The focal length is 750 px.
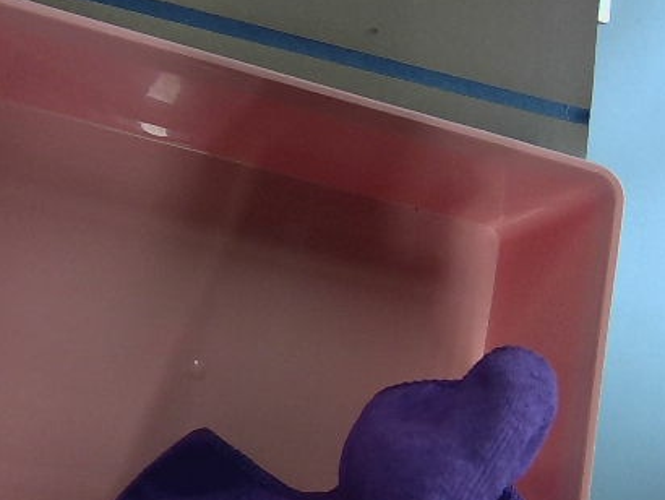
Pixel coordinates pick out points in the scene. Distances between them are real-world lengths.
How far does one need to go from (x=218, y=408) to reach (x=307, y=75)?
0.19 metres

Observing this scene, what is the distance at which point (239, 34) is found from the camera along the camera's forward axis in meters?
0.41

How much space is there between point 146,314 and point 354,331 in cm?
10.8

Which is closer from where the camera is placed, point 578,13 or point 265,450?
point 265,450

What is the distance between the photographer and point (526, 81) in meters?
0.45

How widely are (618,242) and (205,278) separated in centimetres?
20.1

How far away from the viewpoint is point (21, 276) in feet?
1.20

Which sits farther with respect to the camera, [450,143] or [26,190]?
[26,190]

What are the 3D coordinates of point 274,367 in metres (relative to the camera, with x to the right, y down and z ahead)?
(-0.030, 0.060, 0.387)

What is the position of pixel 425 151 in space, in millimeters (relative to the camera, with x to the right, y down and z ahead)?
(43, -46, 346)

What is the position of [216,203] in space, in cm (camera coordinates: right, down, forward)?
(-6.1, -2.4, 39.3)

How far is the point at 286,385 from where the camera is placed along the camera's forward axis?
15.23 inches

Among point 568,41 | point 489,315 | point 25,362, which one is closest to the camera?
point 25,362

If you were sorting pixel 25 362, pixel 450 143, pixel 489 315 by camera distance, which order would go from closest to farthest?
pixel 450 143 → pixel 25 362 → pixel 489 315

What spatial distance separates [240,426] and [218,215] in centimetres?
10.8

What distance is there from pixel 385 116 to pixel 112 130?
15.2 centimetres

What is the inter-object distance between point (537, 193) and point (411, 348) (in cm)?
10.6

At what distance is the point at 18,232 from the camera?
14.48 inches

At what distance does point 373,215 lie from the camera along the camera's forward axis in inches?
16.27

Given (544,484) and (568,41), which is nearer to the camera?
(544,484)

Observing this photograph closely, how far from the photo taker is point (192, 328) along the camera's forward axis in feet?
1.25

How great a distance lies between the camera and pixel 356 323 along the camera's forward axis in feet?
1.31

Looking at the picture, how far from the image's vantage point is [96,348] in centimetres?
36.8
